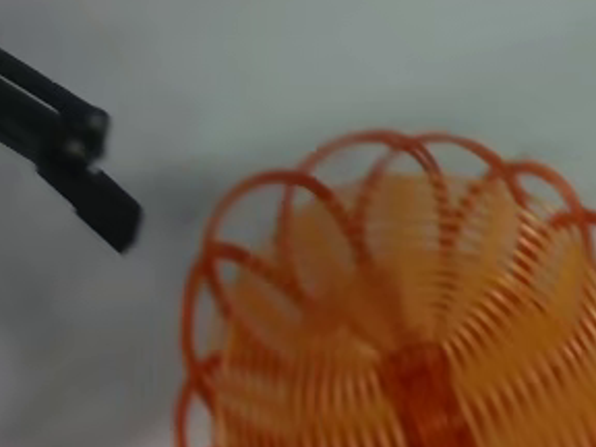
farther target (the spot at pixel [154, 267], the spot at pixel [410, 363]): spot at pixel [154, 267]
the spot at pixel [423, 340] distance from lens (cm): 34.4
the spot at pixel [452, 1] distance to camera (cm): 43.8
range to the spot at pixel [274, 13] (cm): 45.2
